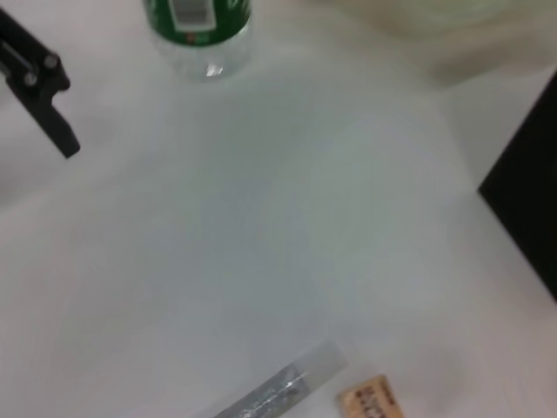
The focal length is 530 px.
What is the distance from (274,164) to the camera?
0.294 metres

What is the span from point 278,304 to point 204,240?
5.1 centimetres

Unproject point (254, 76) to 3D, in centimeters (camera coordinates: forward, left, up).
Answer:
(32.5, 1.8, 8.3)

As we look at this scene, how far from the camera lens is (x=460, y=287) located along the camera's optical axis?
26.1cm

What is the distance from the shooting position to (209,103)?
315 mm

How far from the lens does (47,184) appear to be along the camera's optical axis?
287 millimetres

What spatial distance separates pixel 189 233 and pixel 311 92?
11.6cm

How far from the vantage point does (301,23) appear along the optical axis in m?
0.347

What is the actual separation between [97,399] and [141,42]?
0.217m

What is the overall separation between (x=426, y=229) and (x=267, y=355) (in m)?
0.105

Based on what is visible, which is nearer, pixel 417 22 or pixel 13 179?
pixel 13 179

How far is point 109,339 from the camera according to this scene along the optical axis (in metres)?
0.248

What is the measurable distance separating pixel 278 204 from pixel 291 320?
0.064 metres

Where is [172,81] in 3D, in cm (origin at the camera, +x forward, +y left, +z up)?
(32.3, 6.8, 7.9)

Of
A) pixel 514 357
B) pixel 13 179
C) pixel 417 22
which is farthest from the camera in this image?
pixel 417 22

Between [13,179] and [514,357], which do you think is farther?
[13,179]

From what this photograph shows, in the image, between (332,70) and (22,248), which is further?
(332,70)

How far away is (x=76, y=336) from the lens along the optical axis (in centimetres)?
24.9

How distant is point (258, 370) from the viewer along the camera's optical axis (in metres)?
0.241

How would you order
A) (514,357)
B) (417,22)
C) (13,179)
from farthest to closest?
(417,22) > (13,179) > (514,357)

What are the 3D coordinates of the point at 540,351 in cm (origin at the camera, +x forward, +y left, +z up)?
(24.7, -11.9, -6.6)

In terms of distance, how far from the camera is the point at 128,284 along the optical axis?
0.261 m

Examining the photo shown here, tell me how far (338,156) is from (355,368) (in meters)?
0.117
